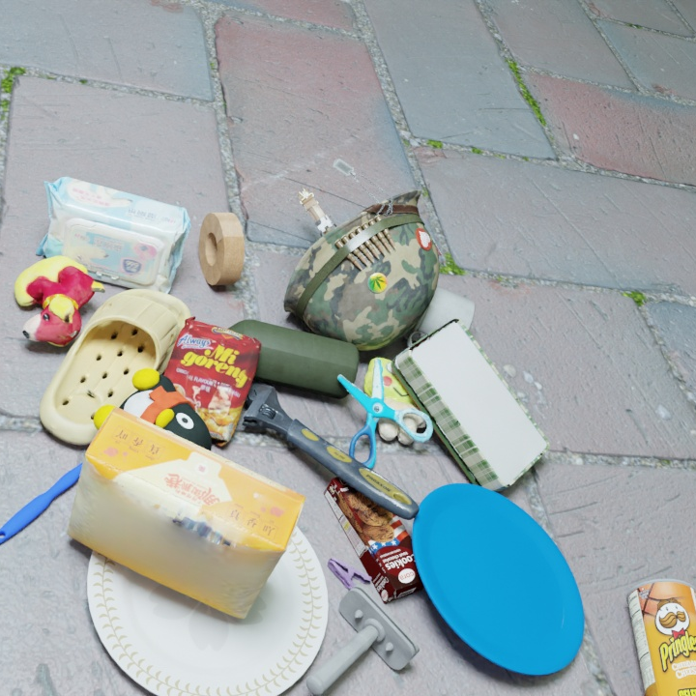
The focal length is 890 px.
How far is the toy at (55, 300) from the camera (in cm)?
104.1
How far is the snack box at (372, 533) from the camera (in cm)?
97.0
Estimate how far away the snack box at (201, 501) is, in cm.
82.3
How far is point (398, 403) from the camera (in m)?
1.080
